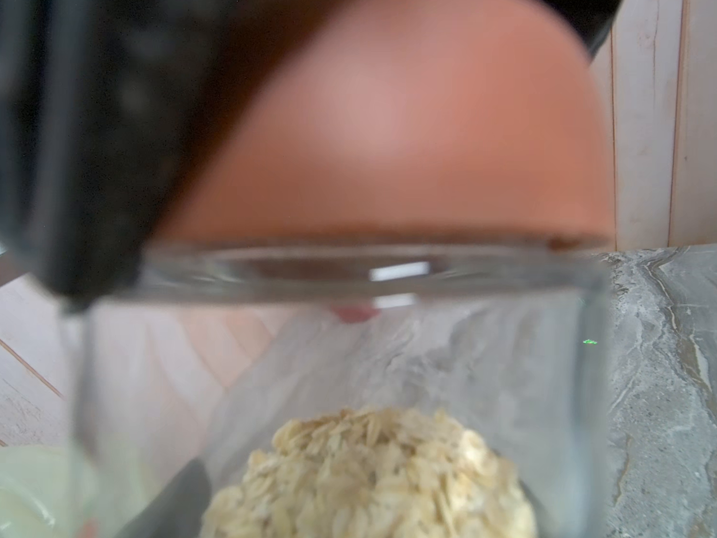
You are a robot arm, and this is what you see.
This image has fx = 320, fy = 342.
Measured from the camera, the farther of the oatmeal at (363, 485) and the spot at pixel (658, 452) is the spot at pixel (658, 452).
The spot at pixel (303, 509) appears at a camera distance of 6.7 centimeters.
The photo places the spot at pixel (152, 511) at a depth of 6.8 centimeters.
